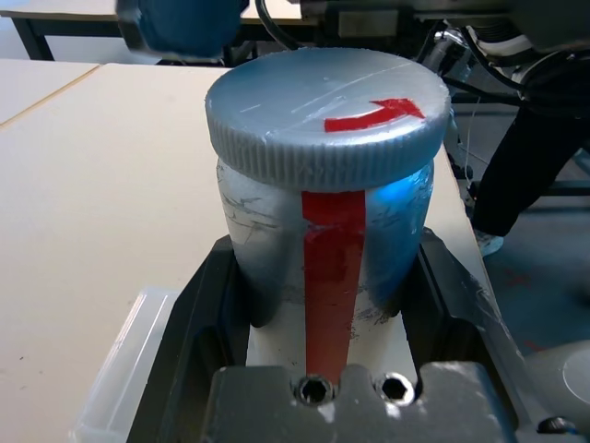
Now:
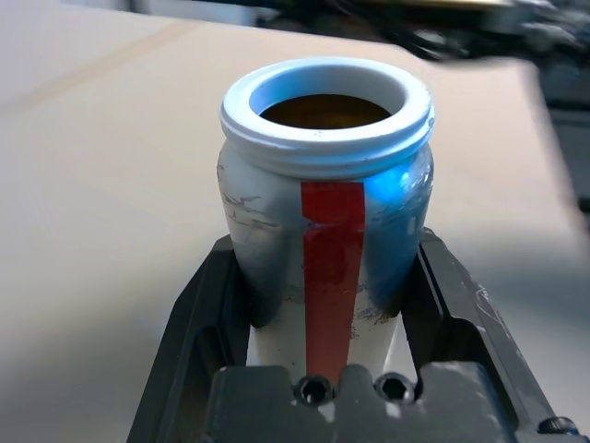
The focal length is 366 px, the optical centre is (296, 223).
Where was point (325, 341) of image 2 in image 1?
on the gripper
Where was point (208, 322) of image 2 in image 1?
on the gripper
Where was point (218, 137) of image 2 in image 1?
[144, 190]
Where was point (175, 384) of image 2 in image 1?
on the gripper
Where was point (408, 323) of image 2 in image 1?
on the gripper
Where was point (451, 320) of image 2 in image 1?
on the gripper
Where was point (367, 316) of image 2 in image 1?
on the gripper
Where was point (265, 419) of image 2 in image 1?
on the gripper
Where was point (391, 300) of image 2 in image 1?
on the gripper
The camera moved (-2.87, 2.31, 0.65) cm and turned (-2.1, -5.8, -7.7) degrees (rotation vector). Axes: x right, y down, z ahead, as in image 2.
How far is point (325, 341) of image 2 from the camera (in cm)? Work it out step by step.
In image 1: it moves with the camera, so can't triangulate
Estimated depth ≈ 9.7 cm
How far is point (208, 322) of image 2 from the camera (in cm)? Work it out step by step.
In image 1: it moves with the camera, so can't triangulate
Estimated depth ≈ 7.8 cm
